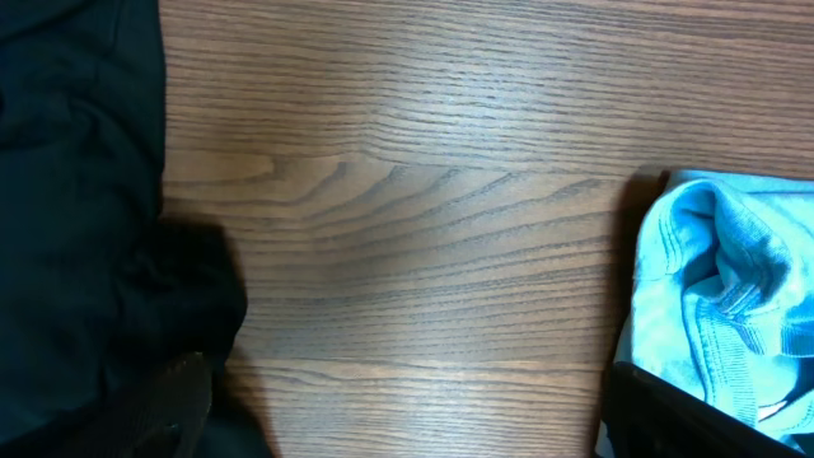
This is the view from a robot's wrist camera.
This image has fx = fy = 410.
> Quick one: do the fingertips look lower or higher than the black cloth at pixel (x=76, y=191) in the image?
lower
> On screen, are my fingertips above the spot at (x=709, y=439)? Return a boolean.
true
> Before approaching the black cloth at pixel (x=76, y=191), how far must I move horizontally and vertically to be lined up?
16.1 cm to the left / 0.1 cm up
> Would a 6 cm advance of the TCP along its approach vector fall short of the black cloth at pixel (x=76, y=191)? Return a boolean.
true
